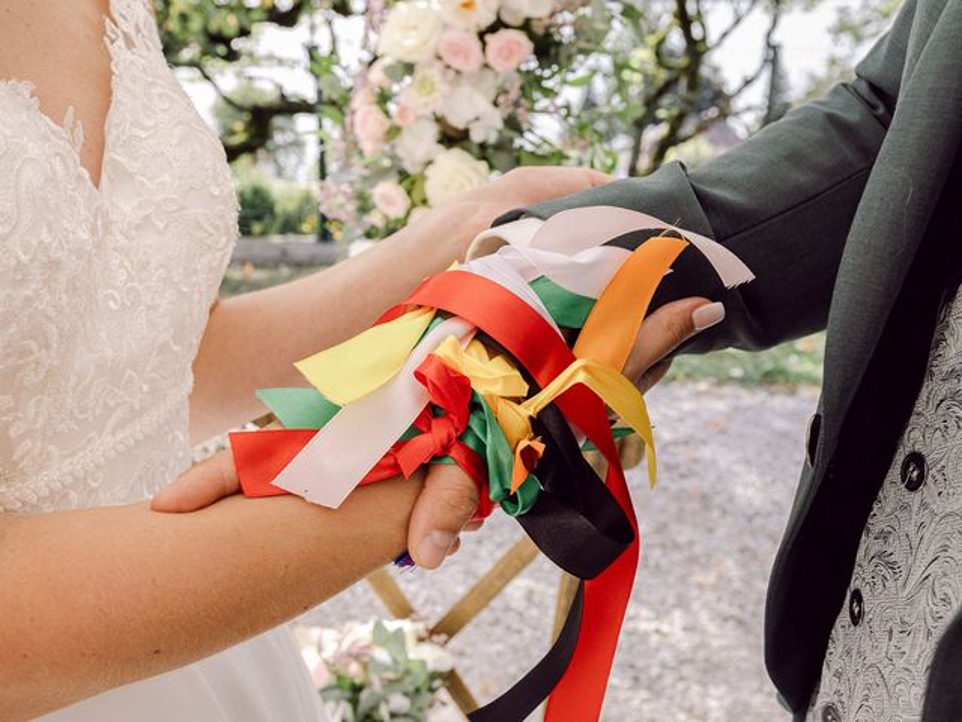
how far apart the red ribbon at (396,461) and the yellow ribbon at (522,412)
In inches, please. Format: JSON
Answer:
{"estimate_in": 2.5}
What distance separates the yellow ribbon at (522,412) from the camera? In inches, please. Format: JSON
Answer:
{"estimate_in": 25.1}
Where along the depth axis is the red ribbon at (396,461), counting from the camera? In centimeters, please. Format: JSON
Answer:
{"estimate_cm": 64.7}
